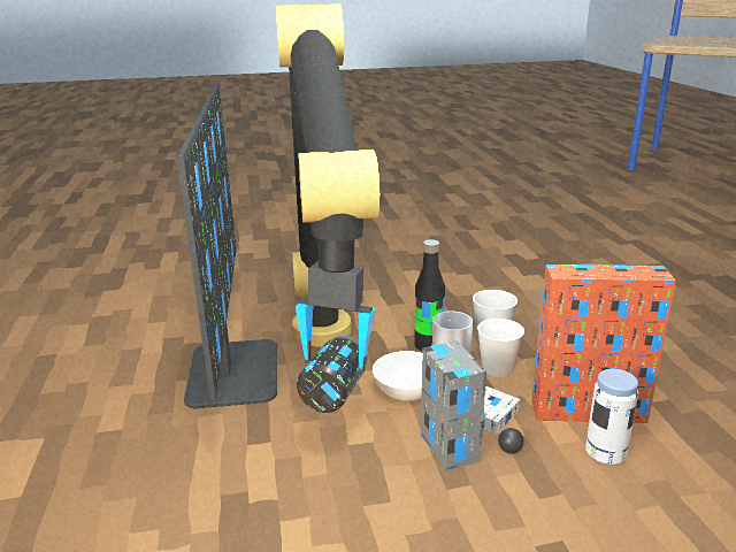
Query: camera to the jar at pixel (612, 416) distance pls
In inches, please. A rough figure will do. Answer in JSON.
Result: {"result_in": 40}
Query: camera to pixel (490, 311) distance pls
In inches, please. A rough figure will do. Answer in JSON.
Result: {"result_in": 52}
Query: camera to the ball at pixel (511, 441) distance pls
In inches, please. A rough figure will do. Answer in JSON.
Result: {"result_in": 42}
